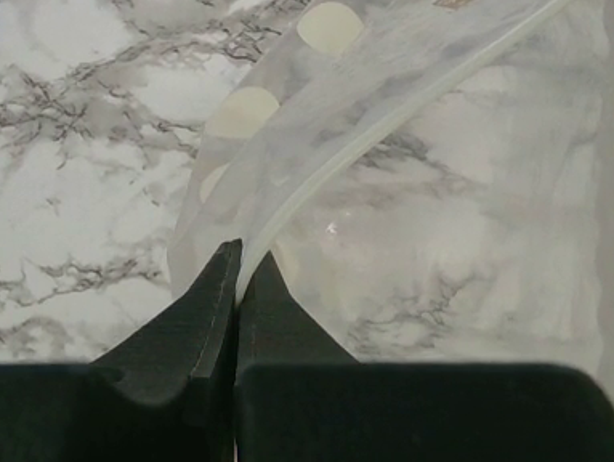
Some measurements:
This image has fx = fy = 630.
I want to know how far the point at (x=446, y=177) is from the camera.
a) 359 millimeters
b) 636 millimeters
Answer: a
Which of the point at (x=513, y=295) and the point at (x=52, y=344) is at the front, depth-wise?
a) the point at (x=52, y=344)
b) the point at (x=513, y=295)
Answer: b
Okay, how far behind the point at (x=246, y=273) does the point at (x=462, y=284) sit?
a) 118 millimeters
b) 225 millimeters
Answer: b
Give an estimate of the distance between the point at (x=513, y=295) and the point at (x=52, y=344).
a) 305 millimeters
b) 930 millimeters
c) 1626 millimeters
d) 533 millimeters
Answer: a
